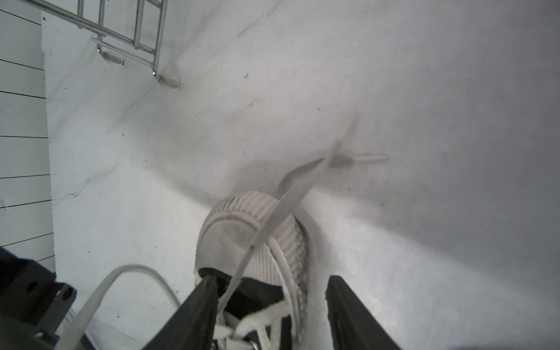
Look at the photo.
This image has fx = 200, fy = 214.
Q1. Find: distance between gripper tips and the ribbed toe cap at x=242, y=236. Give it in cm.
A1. approximately 3.5 cm

